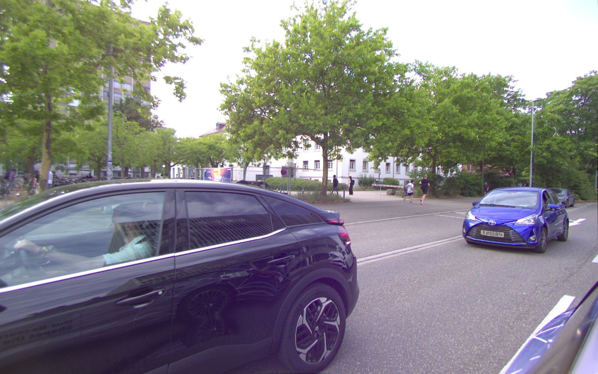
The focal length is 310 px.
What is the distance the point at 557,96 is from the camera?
39.2 metres

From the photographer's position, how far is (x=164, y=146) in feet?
97.7

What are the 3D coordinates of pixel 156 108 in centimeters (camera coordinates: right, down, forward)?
(-525, -273, 1175)

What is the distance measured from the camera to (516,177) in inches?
1712

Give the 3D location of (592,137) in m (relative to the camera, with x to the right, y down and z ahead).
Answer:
(36.23, -5.41, 37.70)

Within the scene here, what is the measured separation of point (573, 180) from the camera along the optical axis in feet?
102

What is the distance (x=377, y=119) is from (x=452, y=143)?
452 inches

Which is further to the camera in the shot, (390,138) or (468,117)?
(468,117)

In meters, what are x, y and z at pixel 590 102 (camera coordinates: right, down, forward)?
(37.13, -9.76, 38.79)

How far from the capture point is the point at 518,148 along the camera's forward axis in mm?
33356

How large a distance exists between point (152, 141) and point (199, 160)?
9.78 metres

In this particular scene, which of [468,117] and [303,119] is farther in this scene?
[468,117]

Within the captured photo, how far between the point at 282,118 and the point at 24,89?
968cm

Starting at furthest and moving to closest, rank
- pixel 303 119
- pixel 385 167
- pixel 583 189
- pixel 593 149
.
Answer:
pixel 385 167 → pixel 593 149 → pixel 583 189 → pixel 303 119

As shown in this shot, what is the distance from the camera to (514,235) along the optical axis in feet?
23.1

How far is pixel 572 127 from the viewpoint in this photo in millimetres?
44984

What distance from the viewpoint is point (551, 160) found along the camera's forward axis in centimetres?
2672

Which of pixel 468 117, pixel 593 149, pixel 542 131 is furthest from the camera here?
pixel 593 149

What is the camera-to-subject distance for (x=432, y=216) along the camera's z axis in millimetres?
14047

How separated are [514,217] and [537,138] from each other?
27.3m

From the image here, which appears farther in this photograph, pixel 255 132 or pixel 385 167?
pixel 385 167

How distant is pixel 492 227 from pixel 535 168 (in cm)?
2633

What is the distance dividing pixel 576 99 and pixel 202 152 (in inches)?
1880
